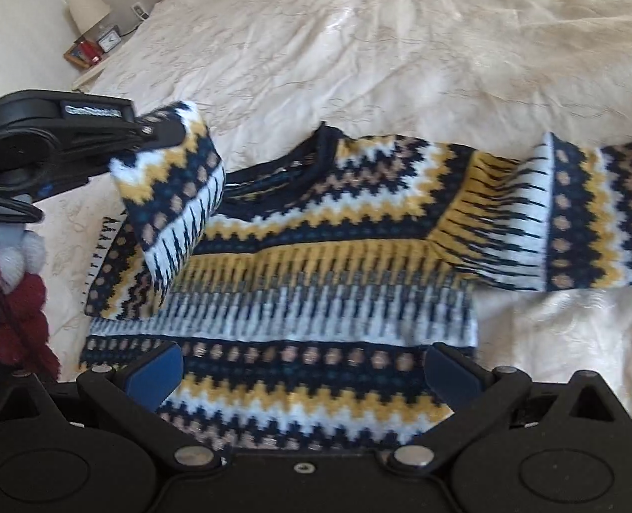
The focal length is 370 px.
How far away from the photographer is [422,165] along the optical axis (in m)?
0.30

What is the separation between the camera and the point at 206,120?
1.555 feet

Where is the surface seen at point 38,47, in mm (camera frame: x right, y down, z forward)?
(-1356, -1042, 1235)

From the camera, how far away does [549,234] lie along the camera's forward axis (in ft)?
0.73

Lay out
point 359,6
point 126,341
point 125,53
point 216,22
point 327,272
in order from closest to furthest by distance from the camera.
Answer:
point 327,272 < point 126,341 < point 359,6 < point 216,22 < point 125,53

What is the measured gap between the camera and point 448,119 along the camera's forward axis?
0.32m

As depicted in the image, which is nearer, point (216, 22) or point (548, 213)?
point (548, 213)

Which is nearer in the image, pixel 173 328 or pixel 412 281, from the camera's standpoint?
pixel 412 281

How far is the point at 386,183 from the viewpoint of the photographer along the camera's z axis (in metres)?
0.30

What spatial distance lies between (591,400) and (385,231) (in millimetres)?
222

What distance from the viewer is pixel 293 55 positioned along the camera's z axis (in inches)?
19.16

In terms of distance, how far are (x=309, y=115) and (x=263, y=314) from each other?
233mm

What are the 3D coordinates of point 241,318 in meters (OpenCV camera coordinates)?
(-0.059, 0.049, 0.288)

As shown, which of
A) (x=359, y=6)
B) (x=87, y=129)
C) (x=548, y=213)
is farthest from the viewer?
(x=359, y=6)

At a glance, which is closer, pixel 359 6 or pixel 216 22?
pixel 359 6

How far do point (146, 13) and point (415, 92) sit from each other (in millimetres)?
1817

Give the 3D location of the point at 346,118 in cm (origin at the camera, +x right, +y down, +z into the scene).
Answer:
(3.3, -14.4, 37.2)

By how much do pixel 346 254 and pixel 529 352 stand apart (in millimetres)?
151

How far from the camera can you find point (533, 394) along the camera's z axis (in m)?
0.08

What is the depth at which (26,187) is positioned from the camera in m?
0.14

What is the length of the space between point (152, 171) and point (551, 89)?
0.32 metres

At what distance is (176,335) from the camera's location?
30.5 cm

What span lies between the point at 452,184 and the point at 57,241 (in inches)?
21.77
